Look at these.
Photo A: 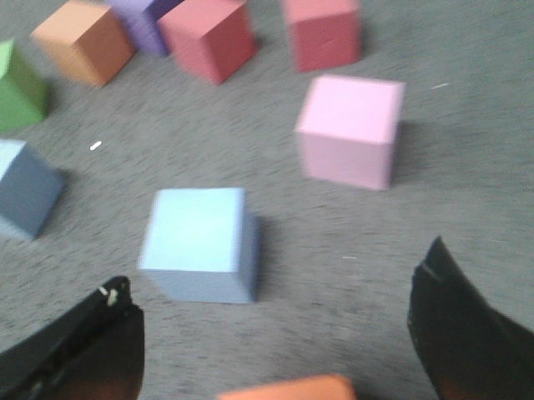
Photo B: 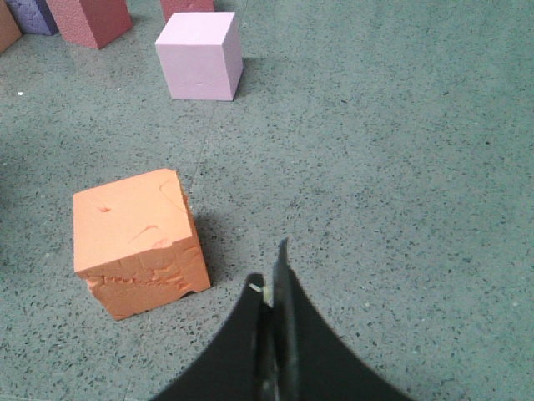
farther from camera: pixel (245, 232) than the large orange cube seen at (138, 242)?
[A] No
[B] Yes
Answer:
B
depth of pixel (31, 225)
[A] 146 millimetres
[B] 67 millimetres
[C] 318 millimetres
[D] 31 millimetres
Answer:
C
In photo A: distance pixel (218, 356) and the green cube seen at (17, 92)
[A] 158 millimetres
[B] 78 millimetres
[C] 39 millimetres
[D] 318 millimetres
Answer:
D
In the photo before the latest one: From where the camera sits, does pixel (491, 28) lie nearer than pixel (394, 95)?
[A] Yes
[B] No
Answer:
B
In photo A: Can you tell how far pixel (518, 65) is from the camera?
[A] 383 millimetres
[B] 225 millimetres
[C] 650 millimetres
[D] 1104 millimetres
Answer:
A
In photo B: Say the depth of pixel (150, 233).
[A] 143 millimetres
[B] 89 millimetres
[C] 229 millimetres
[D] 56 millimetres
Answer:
C
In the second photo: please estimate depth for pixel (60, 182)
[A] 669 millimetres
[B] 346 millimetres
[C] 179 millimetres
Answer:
B
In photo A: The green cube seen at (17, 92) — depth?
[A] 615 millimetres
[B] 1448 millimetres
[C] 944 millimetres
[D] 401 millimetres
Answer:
D
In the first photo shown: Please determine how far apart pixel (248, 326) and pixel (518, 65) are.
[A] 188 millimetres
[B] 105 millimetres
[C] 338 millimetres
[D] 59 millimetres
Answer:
C
